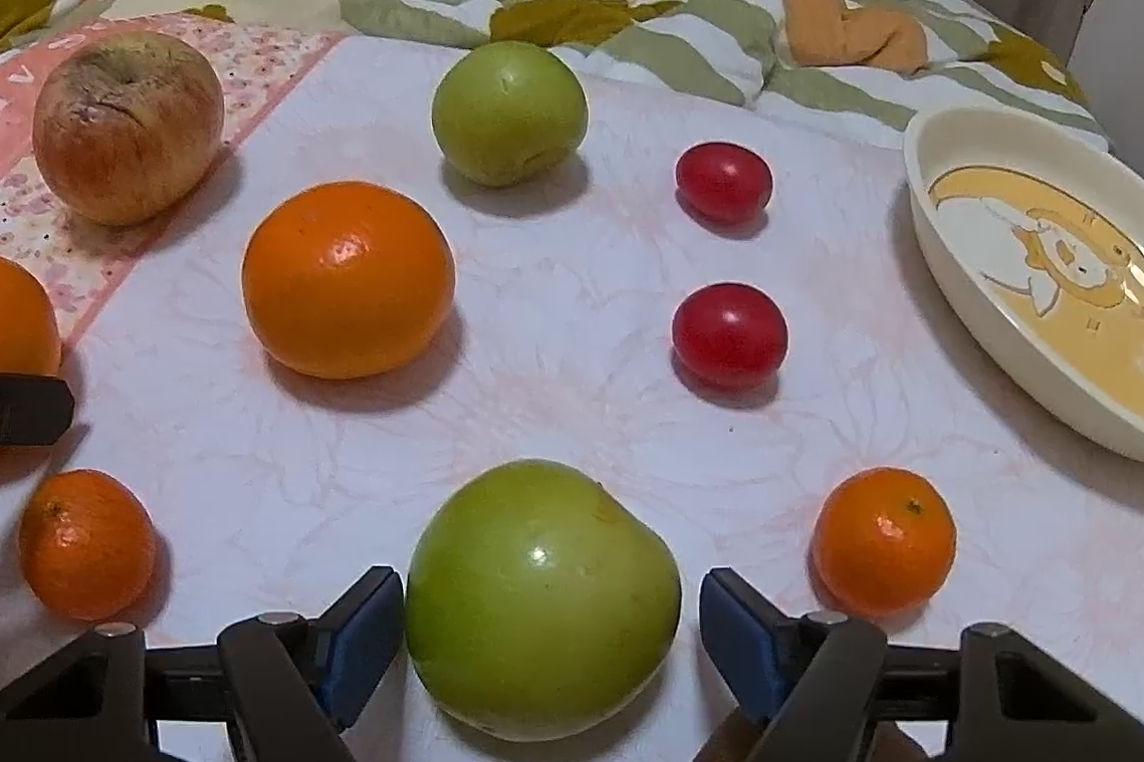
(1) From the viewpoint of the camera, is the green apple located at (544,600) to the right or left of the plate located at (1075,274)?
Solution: left
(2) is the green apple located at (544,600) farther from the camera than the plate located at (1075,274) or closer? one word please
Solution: closer
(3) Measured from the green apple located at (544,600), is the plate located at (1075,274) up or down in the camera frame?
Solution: up
